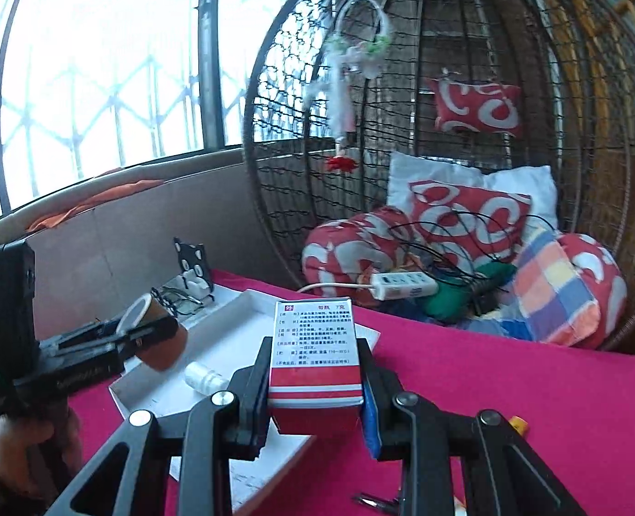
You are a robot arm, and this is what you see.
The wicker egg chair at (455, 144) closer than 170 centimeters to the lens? yep
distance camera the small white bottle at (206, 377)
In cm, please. roughly 31.7 centimeters
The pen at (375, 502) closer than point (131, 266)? yep
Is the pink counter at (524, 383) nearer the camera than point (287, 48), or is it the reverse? the pink counter at (524, 383)
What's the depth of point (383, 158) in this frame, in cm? roughly 90.8 centimeters
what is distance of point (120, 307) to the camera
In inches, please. roughly 20.1 inches
